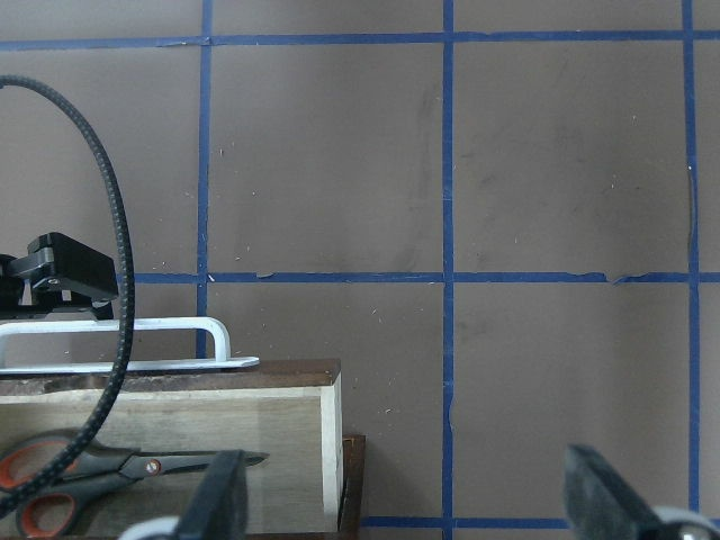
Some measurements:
What distance separates the surface at [412, 314] from the camera, in cm?
51.1
What distance separates the surface at [70, 200] from the camera, in cm?
52.3
What distance separates the surface at [207, 174] from the camera, in cm?
52.0
What distance separates the surface at [306, 142] from the camera, in cm?
51.8
